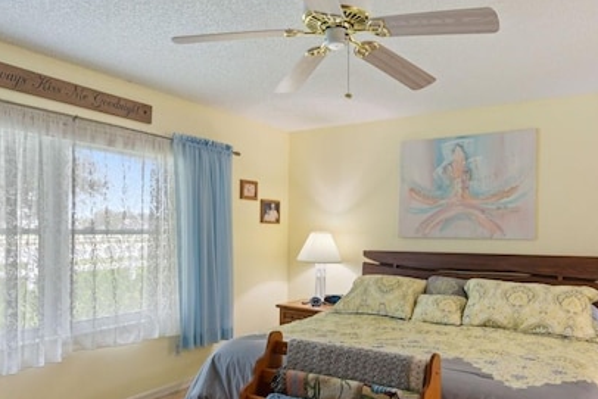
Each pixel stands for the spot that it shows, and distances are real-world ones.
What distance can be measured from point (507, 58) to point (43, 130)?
117 inches

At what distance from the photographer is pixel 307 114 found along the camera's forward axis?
4.24 m

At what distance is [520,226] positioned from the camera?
341 cm

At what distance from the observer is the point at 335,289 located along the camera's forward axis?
448cm

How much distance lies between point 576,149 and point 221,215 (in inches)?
120

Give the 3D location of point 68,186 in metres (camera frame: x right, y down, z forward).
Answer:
(-1.50, -0.07, 3.18)

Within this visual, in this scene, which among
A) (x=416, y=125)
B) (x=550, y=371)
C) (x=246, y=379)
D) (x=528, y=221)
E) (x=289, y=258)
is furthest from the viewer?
(x=289, y=258)

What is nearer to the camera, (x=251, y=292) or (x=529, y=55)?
(x=529, y=55)

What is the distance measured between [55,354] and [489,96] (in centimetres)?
363

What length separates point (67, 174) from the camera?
3183 millimetres

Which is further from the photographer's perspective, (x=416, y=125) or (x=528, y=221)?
(x=416, y=125)

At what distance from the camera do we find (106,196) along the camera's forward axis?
3.39 m

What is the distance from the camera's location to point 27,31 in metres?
2.82

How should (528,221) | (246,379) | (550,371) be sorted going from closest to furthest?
(550,371) < (246,379) < (528,221)

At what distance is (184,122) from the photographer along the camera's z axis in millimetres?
3993

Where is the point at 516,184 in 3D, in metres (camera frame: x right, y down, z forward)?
(1.83, -0.13, 3.46)

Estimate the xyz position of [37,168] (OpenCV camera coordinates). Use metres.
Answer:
(-1.60, -0.17, 3.03)

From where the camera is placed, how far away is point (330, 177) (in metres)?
4.65

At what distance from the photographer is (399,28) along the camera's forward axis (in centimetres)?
182

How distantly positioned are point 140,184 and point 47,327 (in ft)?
3.85

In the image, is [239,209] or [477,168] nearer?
[477,168]

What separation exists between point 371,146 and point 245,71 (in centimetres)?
163

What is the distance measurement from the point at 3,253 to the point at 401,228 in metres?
2.98
